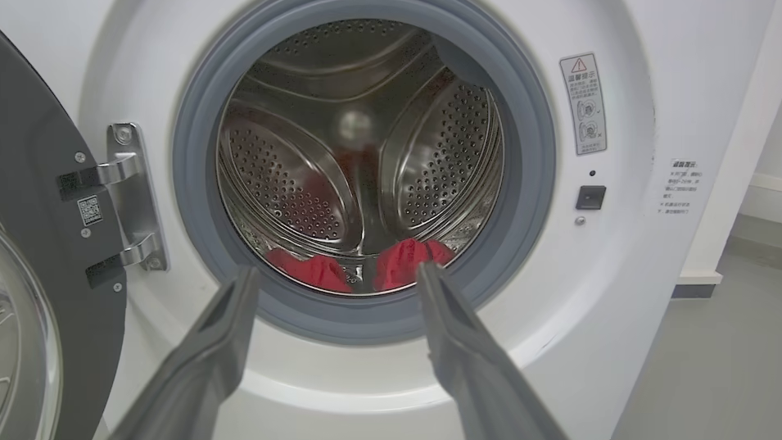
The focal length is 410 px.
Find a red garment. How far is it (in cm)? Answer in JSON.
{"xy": [401, 259], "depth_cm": 55.2}
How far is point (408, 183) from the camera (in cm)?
76.3
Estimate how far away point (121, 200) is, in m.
0.37
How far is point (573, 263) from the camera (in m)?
0.40
